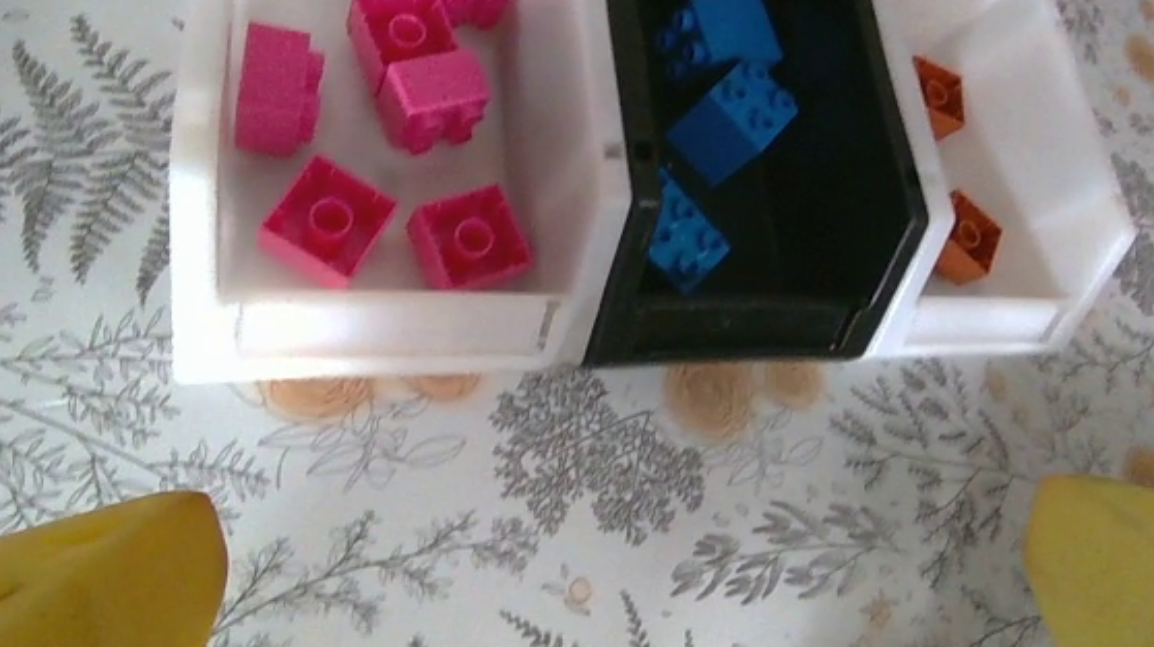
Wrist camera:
Hey, can you tell me if the pink lego at 331,218 is narrower than 5cm? Return a boolean. Answer: true
Picture-wise, does getting the blue lego at 739,116 to the pink lego at 331,218 require moving it down or up? Answer: down
Is the blue lego at 739,116 too wide to fit between gripper fingers opened all the way to 2cm? Return a boolean. Answer: true
The pink lego at 331,218 doesn't move. Which way, right or left, does the blue lego at 739,116 need to travel in the image to reach it? Answer: left
Toward the magenta brick at 400,23: must the blue lego at 739,116 shift left or right in the frame? Answer: left
Looking from the pink lego at 331,218 in the image, is the magenta brick at 400,23 up or down? Answer: up
